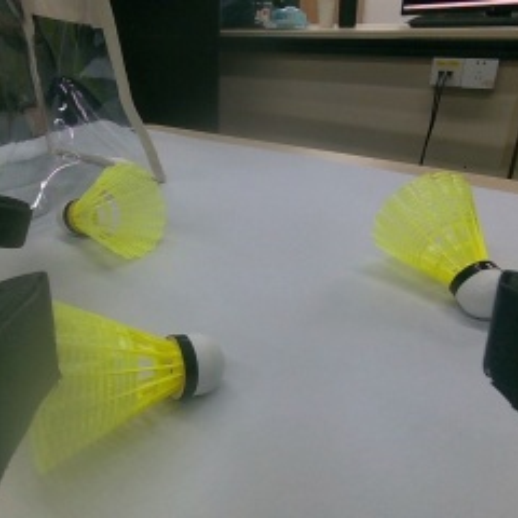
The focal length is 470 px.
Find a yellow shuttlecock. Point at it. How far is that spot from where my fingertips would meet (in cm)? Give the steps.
Where the fingertips would meet: at (265, 294), depth ≈ 11.2 cm
Yellow shuttlecock: at (115, 214), depth ≈ 32.0 cm
Forward = object depth - fingertip depth = 32.0 - 11.2 = 20.8 cm
Right of the fingertips ≈ -8.5 cm
Down from the fingertips ≈ -3.9 cm
Straight-line distance = √(forward² + right² + down²) = √(20.8² + (-8.5)² + (-3.9)²) = 22.8 cm
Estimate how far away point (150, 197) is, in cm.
32.7
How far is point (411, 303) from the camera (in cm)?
26.1
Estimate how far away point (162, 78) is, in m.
1.26
